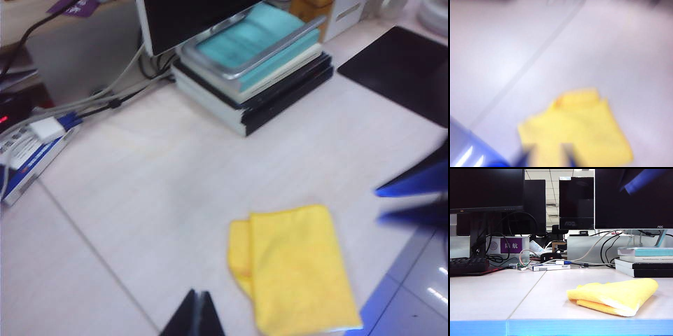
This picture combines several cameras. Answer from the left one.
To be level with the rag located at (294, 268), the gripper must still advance 251 mm.
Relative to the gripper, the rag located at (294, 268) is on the right.
